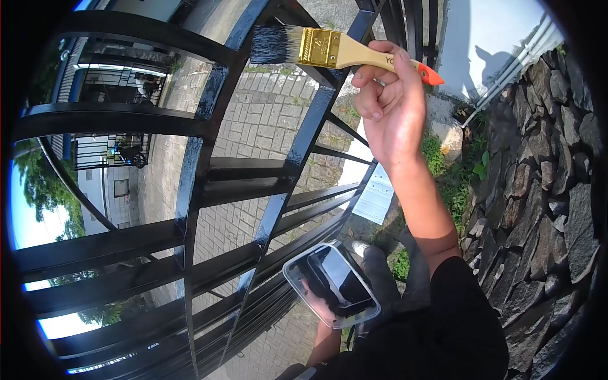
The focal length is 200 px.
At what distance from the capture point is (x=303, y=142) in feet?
1.114

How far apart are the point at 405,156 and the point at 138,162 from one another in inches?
216.24

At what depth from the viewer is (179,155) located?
2.536 m

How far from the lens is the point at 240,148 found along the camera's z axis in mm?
1816

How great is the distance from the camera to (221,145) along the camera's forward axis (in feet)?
6.514

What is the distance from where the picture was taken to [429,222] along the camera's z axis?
0.244m

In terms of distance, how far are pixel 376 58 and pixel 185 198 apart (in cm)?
24.0

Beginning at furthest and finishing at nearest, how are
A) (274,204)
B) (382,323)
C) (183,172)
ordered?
(382,323) → (274,204) → (183,172)

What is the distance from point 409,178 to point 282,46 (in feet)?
0.613

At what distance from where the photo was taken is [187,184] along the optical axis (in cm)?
18.0

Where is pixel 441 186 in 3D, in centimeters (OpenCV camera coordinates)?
(86.6, -5.0, 105.5)

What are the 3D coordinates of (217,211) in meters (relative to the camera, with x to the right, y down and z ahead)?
(-1.065, 0.203, 2.076)

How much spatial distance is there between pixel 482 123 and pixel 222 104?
5.014 ft

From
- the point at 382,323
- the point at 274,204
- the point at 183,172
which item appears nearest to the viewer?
the point at 183,172

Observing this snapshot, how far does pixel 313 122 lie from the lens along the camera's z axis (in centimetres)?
32.7

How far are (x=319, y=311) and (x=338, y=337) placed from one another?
0.359 ft

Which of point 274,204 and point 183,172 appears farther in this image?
point 274,204

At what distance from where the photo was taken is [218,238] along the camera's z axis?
2.155 meters

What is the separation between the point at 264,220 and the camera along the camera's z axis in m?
0.395

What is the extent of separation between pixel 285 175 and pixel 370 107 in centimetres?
22.2

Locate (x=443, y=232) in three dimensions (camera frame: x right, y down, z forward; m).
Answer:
(0.208, 0.058, 0.246)

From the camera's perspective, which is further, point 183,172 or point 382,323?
point 382,323

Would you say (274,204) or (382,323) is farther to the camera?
(382,323)
